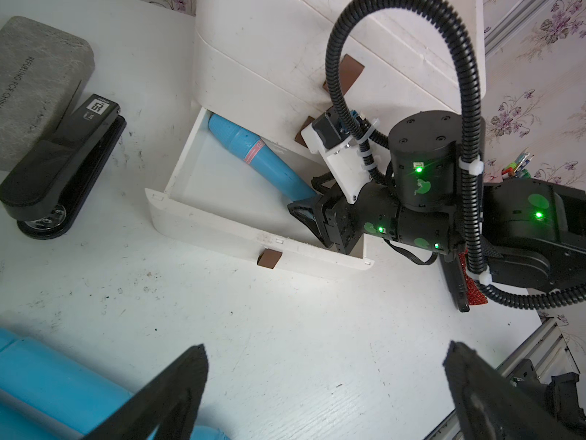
<question>I'd like the distance from the camera to the black stapler at (57,172). Give it in cm. Reply in plain English.</question>
<answer>Maybe 21.9 centimeters.</answer>
<question>I'd like the distance from the camera to the blue microphone at (255,151). Give it in cm. Reply in plain English.</question>
<answer>Maybe 32.1 centimeters.</answer>
<question>I'd like the distance from the camera to the white drawer at (210,224). Give it in cm. Reply in plain English.</question>
<answer>Maybe 24.5 centimeters.</answer>
<question>teleop check: sideways distance from claw to the black stapler at (57,172), in cm? Reply in plain English.</question>
<answer>24.2 centimeters to the left.</answer>
